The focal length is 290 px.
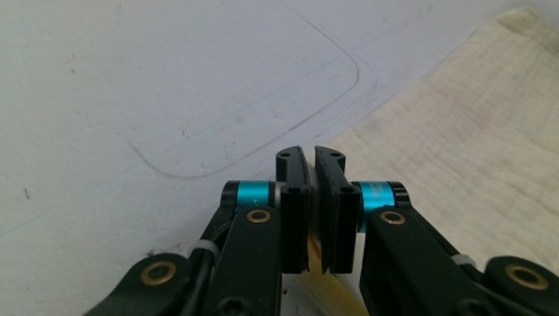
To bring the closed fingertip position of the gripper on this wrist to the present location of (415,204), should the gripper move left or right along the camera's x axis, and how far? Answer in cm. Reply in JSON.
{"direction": "right", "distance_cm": 5.7}

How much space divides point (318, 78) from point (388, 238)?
0.132 metres

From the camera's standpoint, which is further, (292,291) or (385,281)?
(292,291)

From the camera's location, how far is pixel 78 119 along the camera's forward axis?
0.137m

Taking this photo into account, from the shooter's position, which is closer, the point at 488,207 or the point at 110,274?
the point at 110,274

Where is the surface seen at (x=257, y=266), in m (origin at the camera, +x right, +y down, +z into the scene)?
(-0.004, 0.021, 0.055)

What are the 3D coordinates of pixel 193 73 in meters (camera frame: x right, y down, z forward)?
(-0.050, -0.049, 0.164)

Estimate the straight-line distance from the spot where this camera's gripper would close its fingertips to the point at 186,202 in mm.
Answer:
52

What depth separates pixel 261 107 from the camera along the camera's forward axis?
0.158 metres

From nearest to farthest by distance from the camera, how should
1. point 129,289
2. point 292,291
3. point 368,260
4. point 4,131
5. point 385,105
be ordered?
1. point 129,289
2. point 368,260
3. point 292,291
4. point 4,131
5. point 385,105

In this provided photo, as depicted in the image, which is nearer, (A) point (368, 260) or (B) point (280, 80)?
(A) point (368, 260)

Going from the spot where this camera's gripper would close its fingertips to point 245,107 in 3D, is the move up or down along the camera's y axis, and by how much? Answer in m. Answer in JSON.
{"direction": "up", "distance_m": 0.035}

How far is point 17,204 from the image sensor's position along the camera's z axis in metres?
0.112

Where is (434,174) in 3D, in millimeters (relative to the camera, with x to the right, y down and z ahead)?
(82, 9, 151)

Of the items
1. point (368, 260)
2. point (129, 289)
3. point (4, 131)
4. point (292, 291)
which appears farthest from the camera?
point (4, 131)

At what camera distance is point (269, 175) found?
0.445 ft

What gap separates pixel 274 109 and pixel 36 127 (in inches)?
4.48

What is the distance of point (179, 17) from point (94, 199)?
132mm

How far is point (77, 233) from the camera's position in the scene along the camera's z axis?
109 millimetres

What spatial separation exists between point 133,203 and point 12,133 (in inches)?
2.63

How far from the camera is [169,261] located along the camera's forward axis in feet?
0.193

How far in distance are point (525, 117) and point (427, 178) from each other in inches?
3.96

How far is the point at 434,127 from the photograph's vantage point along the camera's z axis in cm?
17.0

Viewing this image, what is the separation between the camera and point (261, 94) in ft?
0.534

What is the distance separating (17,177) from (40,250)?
0.036 m

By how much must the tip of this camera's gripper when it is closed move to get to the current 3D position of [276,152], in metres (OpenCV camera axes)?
(-0.011, -0.010, 0.030)

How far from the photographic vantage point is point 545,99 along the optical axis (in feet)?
0.663
